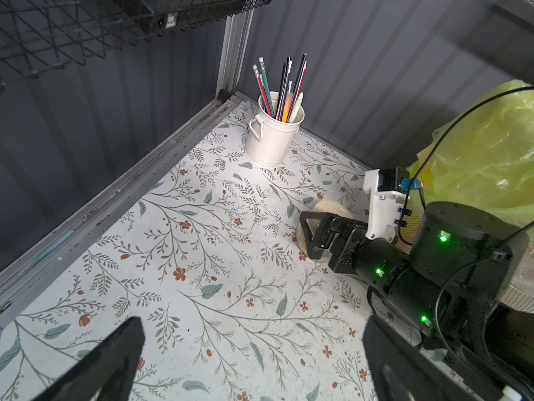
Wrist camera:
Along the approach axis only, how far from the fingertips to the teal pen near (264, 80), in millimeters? Around 407 mm
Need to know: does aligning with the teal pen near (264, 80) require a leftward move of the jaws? No
